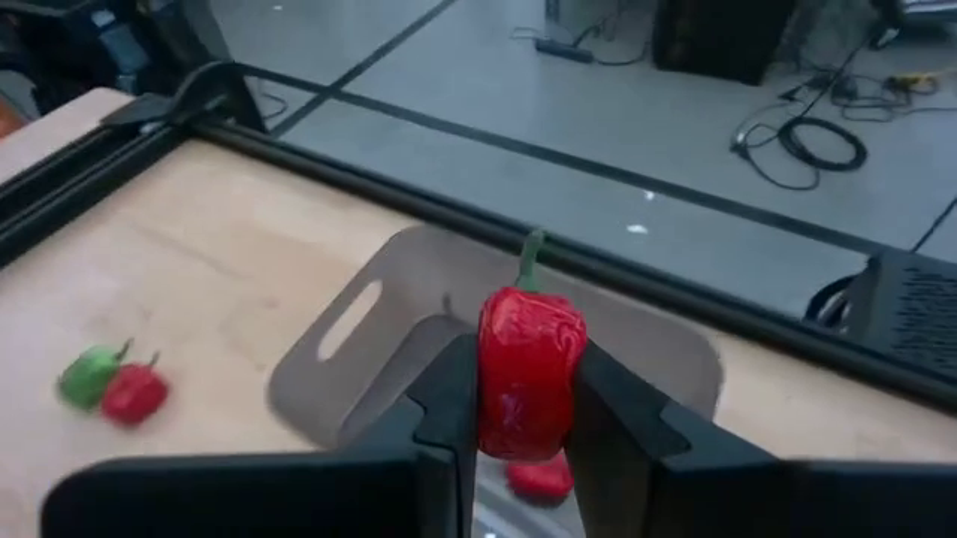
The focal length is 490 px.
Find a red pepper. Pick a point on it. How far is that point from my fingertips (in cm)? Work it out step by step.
Where the fingertips would meet: pixel (528, 353), depth ≈ 10.9 cm
Red pepper: pixel (527, 375), depth ≈ 9.1 cm
Forward = object depth - fingertip depth = 9.1 - 10.9 = -1.8 cm
Right of the fingertips ≈ -0.2 cm
Down from the fingertips ≈ 0.1 cm
Straight-line distance = √(forward² + right² + down²) = √((-1.8)² + (-0.2)² + 0.1²) = 1.8 cm
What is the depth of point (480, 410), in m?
0.09
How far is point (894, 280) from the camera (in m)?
0.69
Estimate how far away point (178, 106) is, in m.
0.48
